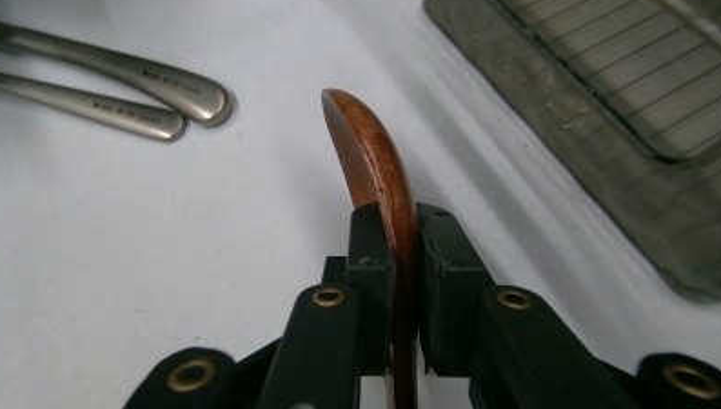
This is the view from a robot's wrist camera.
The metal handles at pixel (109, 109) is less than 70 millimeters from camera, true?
nope
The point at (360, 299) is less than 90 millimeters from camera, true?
yep
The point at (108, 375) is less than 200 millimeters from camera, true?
yep
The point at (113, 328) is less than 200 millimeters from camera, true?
yep
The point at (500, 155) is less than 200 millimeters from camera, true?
yep
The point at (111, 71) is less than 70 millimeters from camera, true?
nope
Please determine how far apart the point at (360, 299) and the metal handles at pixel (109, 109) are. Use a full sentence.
A straight line from the point at (360, 299) to the metal handles at pixel (109, 109) would be 142 millimeters long.
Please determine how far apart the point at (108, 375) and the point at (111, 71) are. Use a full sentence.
The vector from the point at (108, 375) to the point at (111, 71) has a length of 117 millimeters.
